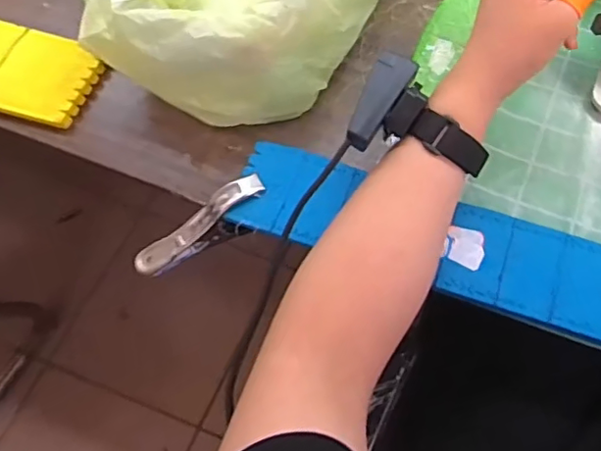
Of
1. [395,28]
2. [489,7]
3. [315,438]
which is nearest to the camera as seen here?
[315,438]

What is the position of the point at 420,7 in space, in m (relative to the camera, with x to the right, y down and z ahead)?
(0.113, -0.210, 0.521)

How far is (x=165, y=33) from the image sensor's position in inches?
17.39

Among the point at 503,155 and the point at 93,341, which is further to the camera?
the point at 93,341

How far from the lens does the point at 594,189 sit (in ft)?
1.417

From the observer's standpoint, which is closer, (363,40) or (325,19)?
(325,19)

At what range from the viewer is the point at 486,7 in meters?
0.370

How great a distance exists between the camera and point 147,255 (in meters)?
0.504

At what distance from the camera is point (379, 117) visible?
14.88 inches

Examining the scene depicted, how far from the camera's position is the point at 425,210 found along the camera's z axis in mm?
380

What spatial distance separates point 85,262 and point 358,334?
95.8cm

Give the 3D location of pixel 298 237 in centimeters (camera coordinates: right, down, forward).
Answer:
(0.2, 0.7, 45.3)

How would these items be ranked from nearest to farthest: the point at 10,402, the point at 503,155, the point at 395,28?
1. the point at 503,155
2. the point at 395,28
3. the point at 10,402

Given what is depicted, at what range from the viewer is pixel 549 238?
1.330 ft

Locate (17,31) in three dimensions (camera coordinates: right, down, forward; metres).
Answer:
(-0.249, -0.181, 0.578)

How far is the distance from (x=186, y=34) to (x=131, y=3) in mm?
44

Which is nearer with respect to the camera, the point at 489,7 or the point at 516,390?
the point at 489,7

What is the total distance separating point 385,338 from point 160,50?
264 millimetres

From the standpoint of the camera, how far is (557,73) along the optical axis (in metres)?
0.471

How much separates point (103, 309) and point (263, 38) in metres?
0.897

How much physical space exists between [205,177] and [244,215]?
2.58 inches

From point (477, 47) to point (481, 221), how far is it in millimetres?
132

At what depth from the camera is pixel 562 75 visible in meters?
0.470
